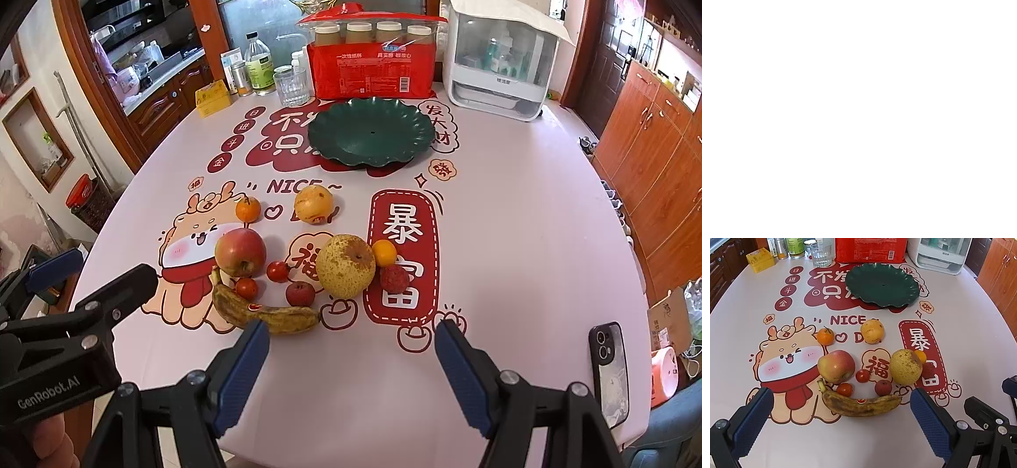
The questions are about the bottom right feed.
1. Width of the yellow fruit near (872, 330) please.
5.2cm.
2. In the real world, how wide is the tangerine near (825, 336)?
4.0cm.
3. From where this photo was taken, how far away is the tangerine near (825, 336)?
36.1cm.
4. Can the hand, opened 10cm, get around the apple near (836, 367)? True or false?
True.
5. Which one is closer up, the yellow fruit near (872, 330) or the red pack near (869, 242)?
The yellow fruit.
